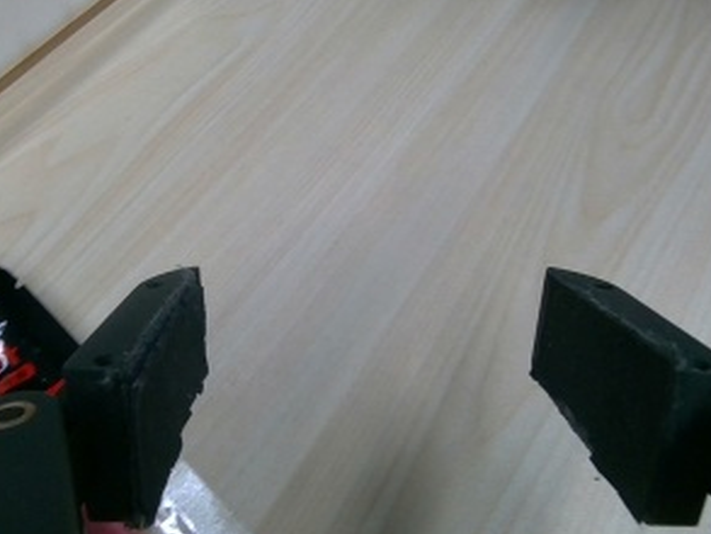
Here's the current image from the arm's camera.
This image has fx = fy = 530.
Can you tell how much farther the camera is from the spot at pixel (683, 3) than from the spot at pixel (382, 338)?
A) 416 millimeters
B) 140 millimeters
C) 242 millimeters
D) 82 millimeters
D
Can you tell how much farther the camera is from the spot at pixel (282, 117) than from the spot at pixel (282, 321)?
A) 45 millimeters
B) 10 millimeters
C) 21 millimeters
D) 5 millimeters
A
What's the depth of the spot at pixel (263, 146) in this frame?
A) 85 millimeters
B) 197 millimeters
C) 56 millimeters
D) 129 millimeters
B
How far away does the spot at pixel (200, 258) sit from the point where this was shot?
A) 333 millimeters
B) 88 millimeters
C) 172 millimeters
C
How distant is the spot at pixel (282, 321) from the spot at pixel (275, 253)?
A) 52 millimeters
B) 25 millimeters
B
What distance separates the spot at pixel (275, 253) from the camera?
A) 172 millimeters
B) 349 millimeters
A
